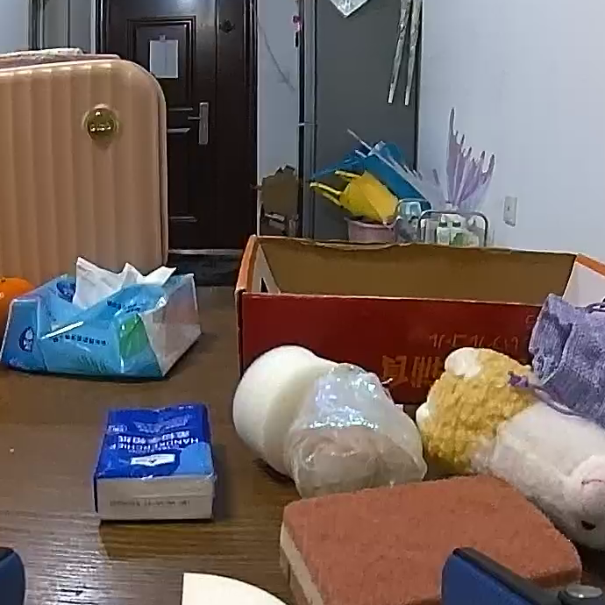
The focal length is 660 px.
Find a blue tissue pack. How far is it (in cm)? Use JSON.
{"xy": [158, 458], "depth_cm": 29.1}
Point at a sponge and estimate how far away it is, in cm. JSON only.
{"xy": [362, 557], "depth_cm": 21.5}
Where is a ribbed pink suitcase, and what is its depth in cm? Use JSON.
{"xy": [31, 165], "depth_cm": 53.0}
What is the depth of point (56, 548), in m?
0.270
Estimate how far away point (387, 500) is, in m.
0.248
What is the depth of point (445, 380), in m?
0.285
